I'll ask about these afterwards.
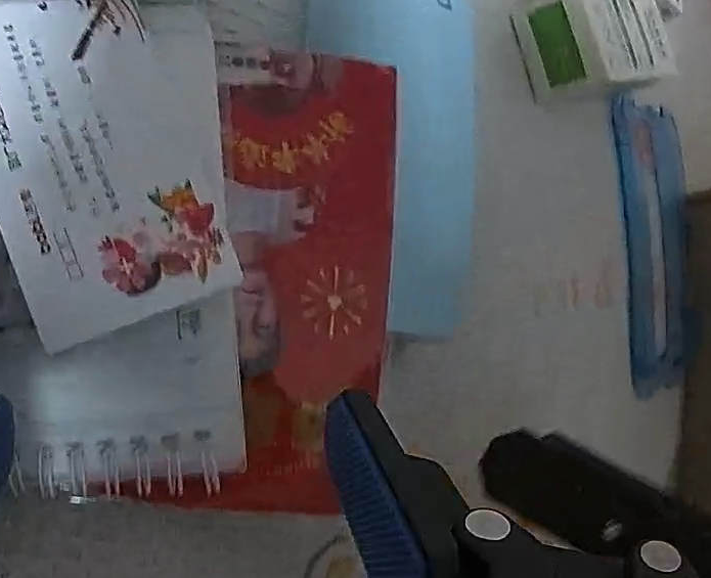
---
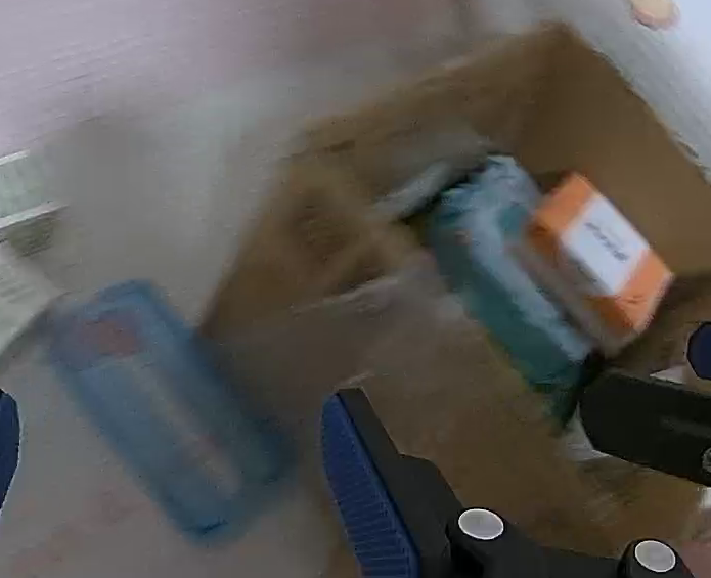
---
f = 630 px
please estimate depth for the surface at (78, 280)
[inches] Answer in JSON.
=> {"answer_in": 14.5}
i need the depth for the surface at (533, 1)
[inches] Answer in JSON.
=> {"answer_in": 18.8}
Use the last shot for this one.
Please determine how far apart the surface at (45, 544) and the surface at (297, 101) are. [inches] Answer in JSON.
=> {"answer_in": 15.6}
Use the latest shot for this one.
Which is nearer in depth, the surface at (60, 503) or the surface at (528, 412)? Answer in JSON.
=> {"answer": "surface at (528, 412)"}
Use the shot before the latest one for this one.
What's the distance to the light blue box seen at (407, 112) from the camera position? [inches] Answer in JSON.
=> {"answer_in": 8.3}
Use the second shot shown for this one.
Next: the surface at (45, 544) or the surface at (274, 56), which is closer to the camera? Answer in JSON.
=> {"answer": "surface at (45, 544)"}
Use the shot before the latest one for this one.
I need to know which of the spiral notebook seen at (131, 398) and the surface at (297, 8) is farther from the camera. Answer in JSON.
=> {"answer": "surface at (297, 8)"}
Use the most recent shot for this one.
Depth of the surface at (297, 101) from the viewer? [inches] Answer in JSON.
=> {"answer_in": 20.5}
